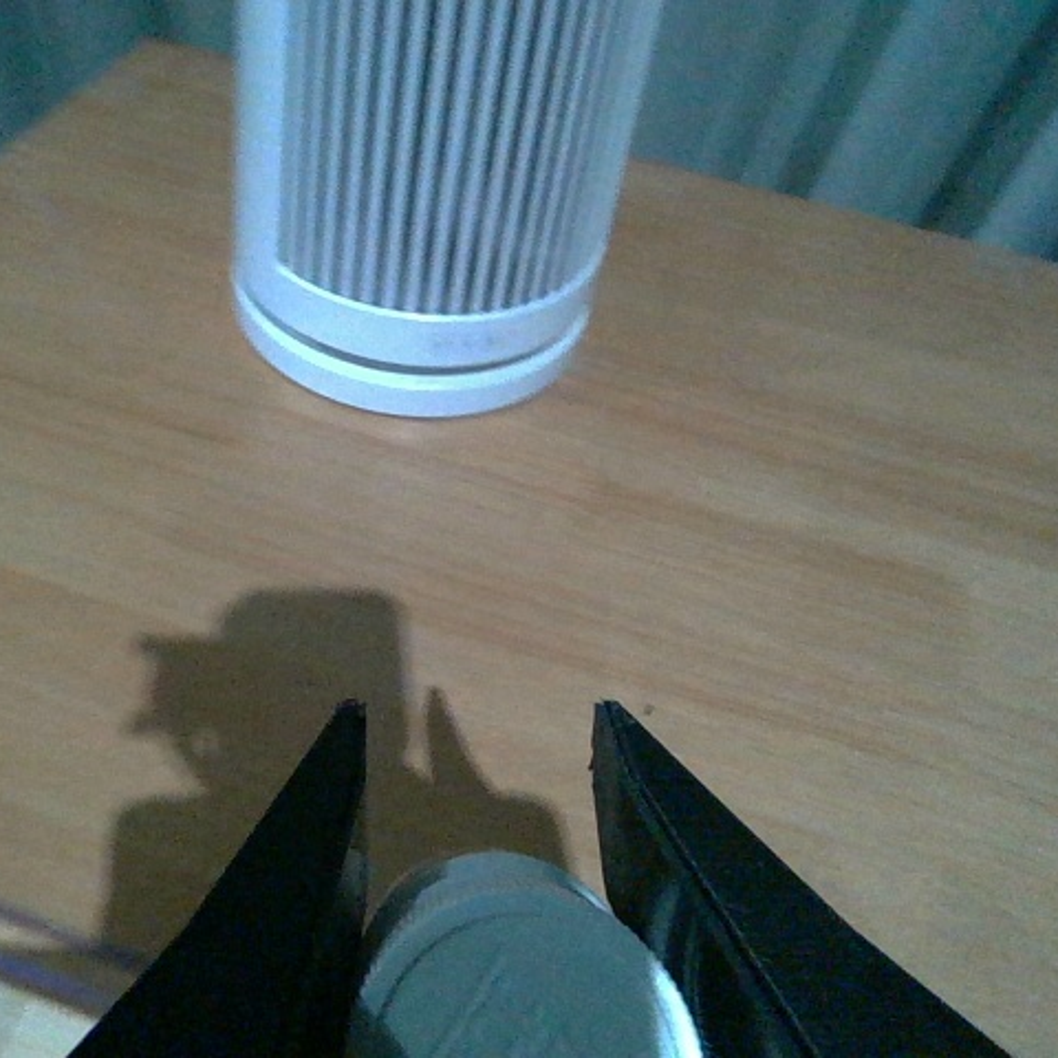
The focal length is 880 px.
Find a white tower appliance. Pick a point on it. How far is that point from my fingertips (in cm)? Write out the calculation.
Where the fingertips would meet: pixel (473, 736), depth ≈ 10.0 cm
White tower appliance: pixel (437, 199), depth ≈ 23.4 cm
Forward = object depth − fingertip depth = 23.4 − 10.0 = 13.4 cm
Right of the fingertips ≈ 0.1 cm
Down from the fingertips ≈ -11.3 cm
Straight-line distance = √(forward² + right² + down²) = √(13.4² + 0.1² + (-11.3)²) = 17.5 cm
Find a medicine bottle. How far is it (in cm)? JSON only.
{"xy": [525, 970], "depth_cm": 7.1}
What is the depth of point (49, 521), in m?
0.239
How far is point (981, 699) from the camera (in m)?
0.233
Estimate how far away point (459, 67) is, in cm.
20.9
